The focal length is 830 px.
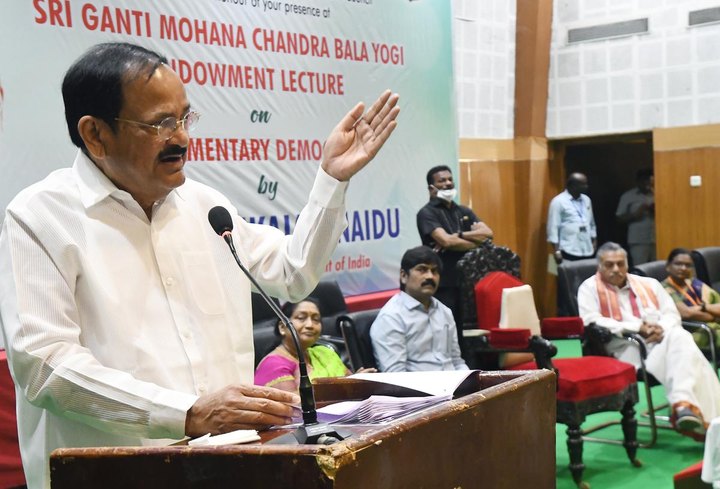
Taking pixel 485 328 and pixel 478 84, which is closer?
pixel 485 328

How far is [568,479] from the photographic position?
13.5 ft

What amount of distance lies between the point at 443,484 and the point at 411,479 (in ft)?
0.25

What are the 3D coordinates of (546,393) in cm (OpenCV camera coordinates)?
(31, 24, 135)

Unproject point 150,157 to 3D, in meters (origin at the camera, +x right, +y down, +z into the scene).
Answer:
(-0.37, -0.16, 1.47)

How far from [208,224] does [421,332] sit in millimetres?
2615

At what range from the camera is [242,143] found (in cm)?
496

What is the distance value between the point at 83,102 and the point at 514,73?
7.62 metres

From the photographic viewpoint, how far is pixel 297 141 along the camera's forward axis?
5.34 metres

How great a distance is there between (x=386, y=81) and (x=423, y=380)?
492cm

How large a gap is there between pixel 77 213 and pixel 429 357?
9.39 ft

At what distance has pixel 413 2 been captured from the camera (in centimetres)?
629

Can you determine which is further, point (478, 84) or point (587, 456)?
point (478, 84)

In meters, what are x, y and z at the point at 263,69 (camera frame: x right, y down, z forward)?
(-0.60, -1.08, 5.10)

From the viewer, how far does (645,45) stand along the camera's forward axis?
27.7 feet

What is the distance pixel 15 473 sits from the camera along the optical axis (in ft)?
12.1

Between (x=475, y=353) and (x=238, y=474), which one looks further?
(x=475, y=353)

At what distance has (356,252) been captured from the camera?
5789 mm

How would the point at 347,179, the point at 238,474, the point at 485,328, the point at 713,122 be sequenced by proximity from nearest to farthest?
the point at 238,474 → the point at 347,179 → the point at 485,328 → the point at 713,122

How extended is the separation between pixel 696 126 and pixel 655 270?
9.80 ft

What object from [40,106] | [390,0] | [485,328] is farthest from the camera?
[390,0]

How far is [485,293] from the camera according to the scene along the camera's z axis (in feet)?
15.4

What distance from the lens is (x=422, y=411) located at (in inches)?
42.1
